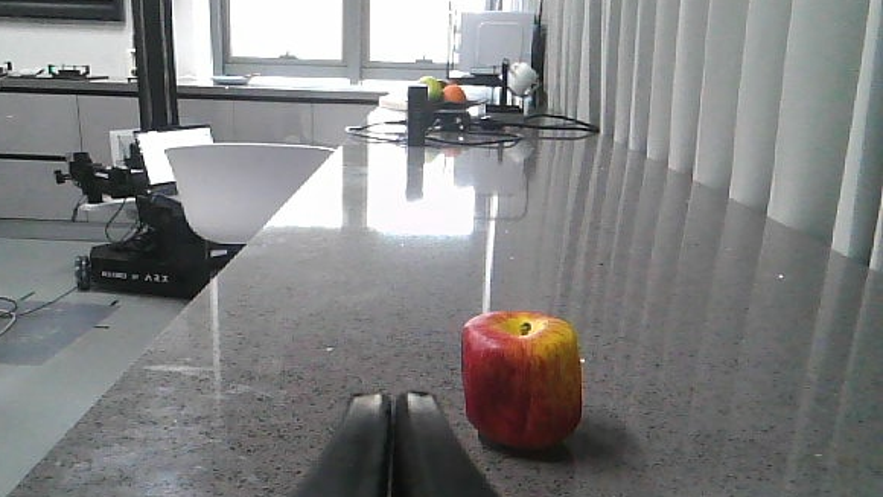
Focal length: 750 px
### Does the apple at (524, 381) have a width larger than 3 cm?
Yes

### Work out how far the apple at (524, 381) is from the camera's viewpoint. Tell me briefly.
Approximately 38.8 cm.

